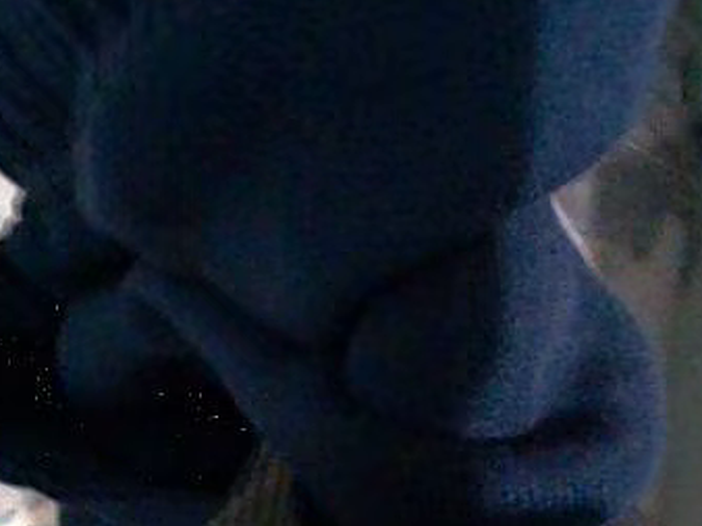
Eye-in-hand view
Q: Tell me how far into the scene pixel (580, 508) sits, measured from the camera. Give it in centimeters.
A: Approximately 6cm
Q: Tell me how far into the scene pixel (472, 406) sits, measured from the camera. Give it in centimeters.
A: Approximately 6cm
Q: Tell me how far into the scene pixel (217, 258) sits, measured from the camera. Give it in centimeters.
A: Approximately 6cm
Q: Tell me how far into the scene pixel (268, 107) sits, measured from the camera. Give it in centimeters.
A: Approximately 6cm
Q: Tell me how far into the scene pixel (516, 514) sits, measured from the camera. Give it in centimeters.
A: Approximately 6cm
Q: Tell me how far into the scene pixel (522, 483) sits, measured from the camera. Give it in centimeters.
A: Approximately 6cm
